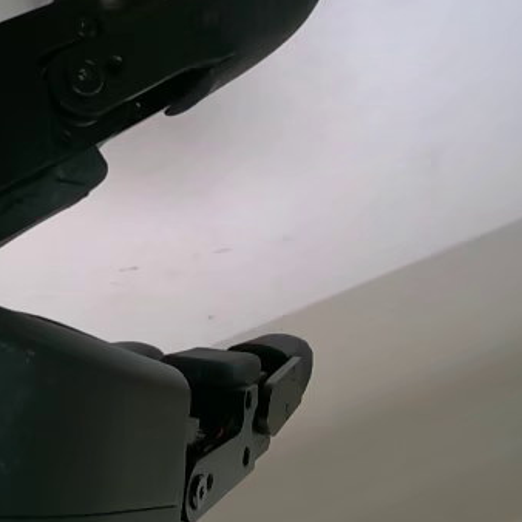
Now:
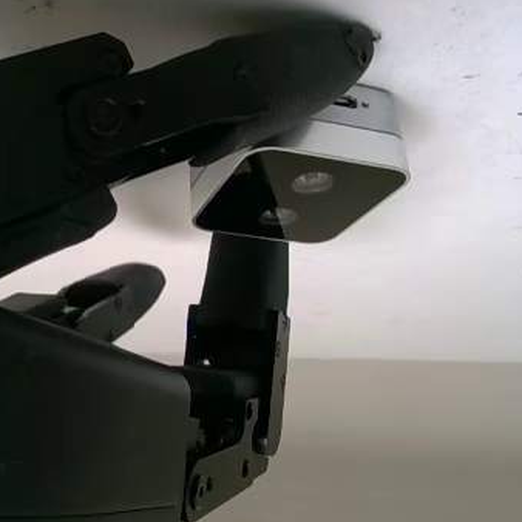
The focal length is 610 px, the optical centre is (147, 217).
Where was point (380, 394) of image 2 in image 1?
[322, 360]
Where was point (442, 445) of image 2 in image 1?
[394, 390]
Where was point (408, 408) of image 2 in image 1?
[351, 366]
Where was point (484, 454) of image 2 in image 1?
[431, 383]
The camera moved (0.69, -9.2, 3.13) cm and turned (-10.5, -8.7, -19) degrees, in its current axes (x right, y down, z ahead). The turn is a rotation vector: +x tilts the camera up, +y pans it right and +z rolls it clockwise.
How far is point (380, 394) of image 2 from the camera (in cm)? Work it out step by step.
Match in image 1: (322, 360)
Lens distortion: small
With the camera's turn undone = (322, 360) rotated by (10.5, 8.7, 19) degrees = (378, 317)
Parallax in y = 317 - 394 = -77 px
Pixels from centre = 317 - 217 = 100 px
Depth = (focal length * move down - pixels from centre * move ahead) / parallax = (610 * (-9.2) - 100 * 3.13) / (-77) = (-5612 - 313) / (-77) = -5925 / (-77) = 76.9 cm
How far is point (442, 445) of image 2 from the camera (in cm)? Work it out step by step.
Match in image 1: (394, 390)
Lens distortion: small
With the camera's turn undone = (394, 390) rotated by (10.5, 8.7, 19) degrees = (438, 370)
Parallax in y = 370 - 445 = -75 px
Pixels from centre = 370 - 217 = 153 px
Depth = (focal length * move down - pixels from centre * move ahead) / parallax = (610 * (-9.2) - 153 * 3.13) / (-75) = (-5612 - 478.89) / (-75) = -6090.89 / (-75) = 81.2 cm
